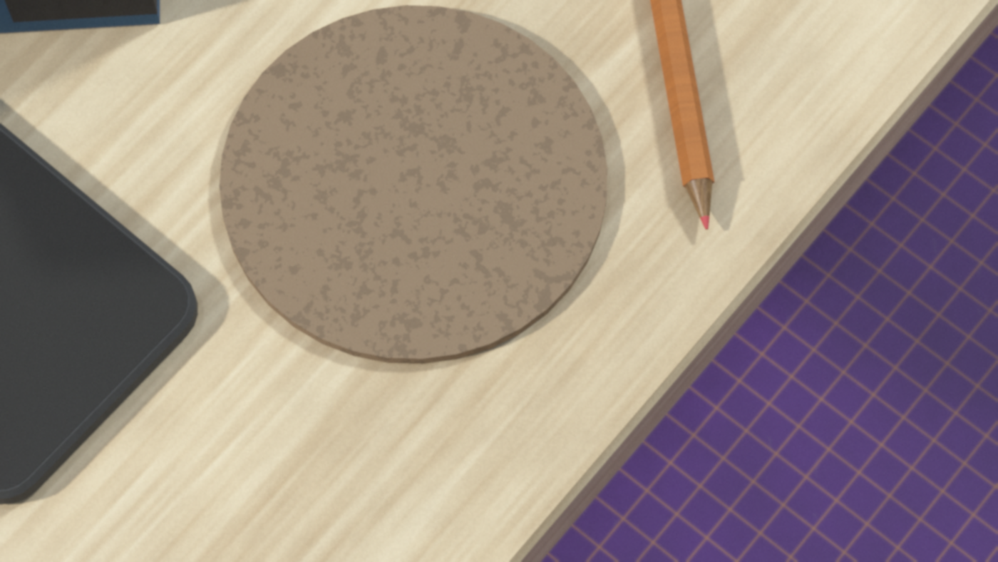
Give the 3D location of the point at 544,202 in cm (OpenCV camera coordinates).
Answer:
(1.2, -2.1, 61.2)

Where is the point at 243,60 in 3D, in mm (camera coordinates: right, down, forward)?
(-71, -61, 632)

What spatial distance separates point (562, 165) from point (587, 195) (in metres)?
0.011

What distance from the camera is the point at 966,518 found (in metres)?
1.460

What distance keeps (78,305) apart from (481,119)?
4.70 inches

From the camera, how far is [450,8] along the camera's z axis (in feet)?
2.081

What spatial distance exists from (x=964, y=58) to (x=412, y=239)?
0.569 ft

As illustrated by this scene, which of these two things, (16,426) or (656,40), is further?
(656,40)

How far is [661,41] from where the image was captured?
629mm

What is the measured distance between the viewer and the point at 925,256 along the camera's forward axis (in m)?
1.528

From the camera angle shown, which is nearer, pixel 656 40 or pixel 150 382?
pixel 150 382

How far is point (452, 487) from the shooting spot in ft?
1.925

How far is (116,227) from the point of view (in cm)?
60.5

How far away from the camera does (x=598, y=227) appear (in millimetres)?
610

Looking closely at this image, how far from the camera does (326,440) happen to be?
591 millimetres

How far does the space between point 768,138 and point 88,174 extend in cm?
18.6
